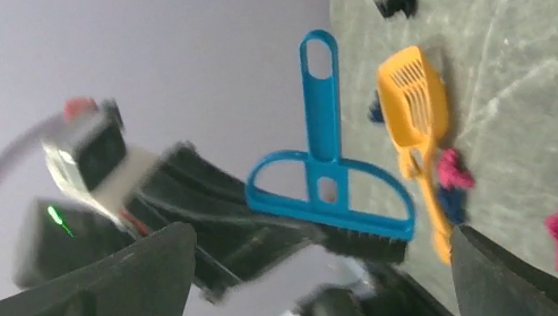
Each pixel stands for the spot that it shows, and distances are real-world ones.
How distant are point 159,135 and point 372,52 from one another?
358 millimetres

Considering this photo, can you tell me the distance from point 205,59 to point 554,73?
53.8 centimetres

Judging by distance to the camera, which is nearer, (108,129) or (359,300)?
(108,129)

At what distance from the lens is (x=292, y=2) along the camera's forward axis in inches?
31.34

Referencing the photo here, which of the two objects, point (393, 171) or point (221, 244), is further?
point (393, 171)

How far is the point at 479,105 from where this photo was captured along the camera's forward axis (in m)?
0.459

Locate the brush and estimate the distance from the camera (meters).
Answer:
[328,178], 0.272 meters

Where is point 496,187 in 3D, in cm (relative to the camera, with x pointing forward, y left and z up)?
(45.1, -20.9, -2.8)

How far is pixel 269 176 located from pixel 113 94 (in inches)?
11.02

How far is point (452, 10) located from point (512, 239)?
0.763 feet

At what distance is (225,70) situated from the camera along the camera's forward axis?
796 mm

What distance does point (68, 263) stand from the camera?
368mm

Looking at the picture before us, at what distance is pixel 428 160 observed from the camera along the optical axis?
0.519m

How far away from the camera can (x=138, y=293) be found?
11.3cm

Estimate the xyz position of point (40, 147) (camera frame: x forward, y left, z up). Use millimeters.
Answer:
(750, 339, 14)

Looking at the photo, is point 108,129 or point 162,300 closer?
point 162,300

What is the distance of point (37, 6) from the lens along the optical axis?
2.316 feet

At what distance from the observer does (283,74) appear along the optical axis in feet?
2.700
